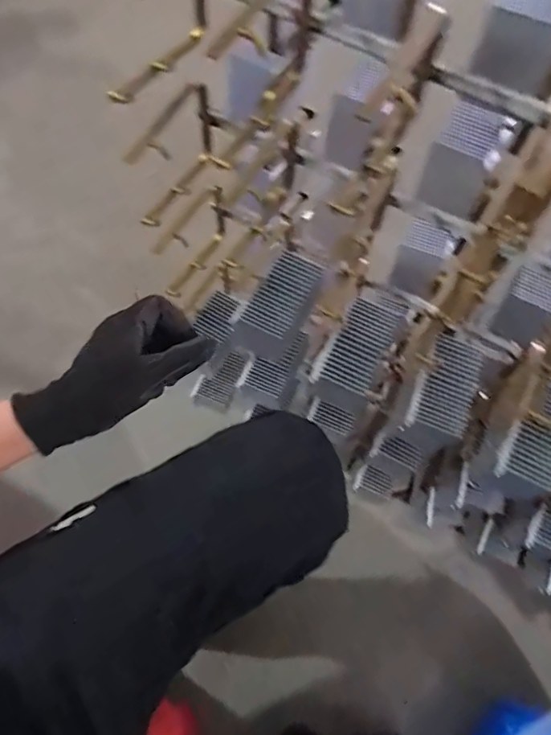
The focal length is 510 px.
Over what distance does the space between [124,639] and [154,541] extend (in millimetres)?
70

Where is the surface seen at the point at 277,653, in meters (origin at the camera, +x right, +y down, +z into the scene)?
(0.003, 0.434, 0.775)

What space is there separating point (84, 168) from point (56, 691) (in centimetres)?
108.8

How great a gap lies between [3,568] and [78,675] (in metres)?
0.098

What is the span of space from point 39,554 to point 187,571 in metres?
0.112

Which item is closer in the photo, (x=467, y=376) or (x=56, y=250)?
(x=467, y=376)

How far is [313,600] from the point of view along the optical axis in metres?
0.816

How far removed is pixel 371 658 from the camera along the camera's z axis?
0.741 meters

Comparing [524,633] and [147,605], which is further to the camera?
[524,633]

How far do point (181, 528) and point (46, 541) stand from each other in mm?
102

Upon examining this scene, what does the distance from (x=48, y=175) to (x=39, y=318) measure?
15.65 inches

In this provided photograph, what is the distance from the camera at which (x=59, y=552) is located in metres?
0.388

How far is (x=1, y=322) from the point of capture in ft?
3.233

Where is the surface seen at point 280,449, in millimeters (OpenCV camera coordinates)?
(4, 68, 425)

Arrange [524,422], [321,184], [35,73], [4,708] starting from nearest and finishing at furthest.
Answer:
1. [4,708]
2. [524,422]
3. [321,184]
4. [35,73]

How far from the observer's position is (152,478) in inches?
16.65

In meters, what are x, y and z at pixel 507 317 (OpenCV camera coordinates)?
(0.349, -0.076, 0.768)

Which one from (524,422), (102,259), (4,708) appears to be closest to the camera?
(4,708)

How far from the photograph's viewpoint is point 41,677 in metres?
0.350

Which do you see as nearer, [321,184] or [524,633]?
[321,184]

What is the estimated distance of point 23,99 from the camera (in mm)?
1287

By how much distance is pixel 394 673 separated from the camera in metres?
0.725

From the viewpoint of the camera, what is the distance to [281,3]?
13.67 inches
